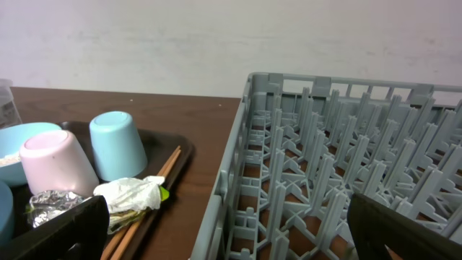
If the image were rotated a full 360 degrees, which side would the large blue bowl @ column 15, row 134 be on, right or left?
Answer: left
Is the black tray @ column 161, row 143 closer to the left or right edge of the photo?
Answer: left
